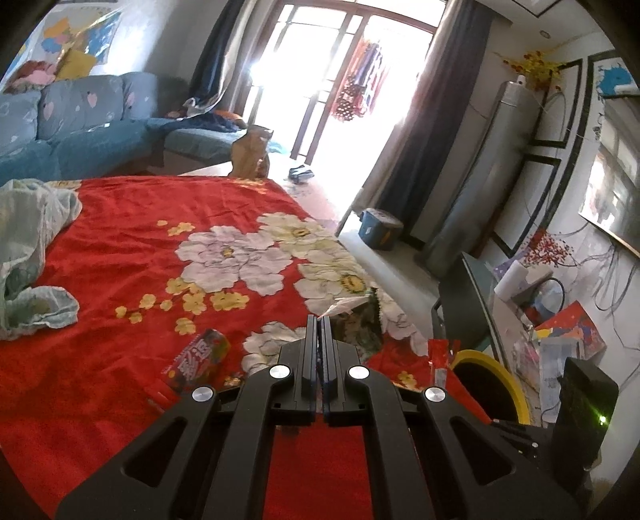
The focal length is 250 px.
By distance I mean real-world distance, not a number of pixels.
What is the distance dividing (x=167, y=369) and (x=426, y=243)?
2082mm

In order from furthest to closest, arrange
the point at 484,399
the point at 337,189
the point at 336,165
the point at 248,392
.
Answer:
the point at 336,165
the point at 337,189
the point at 484,399
the point at 248,392

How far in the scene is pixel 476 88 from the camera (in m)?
1.335

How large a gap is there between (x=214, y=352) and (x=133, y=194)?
0.392 m

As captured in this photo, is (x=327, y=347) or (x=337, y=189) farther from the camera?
(x=337, y=189)

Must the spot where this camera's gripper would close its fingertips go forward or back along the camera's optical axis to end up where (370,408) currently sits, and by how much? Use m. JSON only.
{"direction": "back", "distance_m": 0.069}

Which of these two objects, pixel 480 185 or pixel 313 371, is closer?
pixel 313 371

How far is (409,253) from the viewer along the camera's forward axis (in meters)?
2.081

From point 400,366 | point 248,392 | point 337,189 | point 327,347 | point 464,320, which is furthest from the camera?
point 337,189

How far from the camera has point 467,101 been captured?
1424mm

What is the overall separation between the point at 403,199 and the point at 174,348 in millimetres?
2033

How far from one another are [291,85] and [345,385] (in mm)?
2766

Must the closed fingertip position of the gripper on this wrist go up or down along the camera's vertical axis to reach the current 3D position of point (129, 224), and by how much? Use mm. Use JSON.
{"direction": "up", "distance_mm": 94}

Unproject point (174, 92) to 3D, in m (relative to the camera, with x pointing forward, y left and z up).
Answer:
(1.930, 1.635, 1.930)

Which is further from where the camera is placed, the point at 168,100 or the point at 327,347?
the point at 168,100

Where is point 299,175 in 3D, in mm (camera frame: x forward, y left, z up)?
(1233, 102, 457)

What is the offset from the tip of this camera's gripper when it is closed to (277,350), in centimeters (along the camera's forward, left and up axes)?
(10.6, 4.1, -5.4)

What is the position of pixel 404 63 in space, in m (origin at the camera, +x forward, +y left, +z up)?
(1.921, -0.950, 2.196)

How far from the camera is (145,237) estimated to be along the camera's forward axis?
291 mm

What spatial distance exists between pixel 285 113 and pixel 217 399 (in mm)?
2732

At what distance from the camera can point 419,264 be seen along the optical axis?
76.65 inches

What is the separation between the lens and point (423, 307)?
1.470 m

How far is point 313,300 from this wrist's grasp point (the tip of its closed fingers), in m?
0.182

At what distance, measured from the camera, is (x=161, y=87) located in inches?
69.51

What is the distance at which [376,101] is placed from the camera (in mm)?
2325

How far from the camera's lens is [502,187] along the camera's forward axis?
4.748 ft

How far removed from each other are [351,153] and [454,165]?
121.5cm
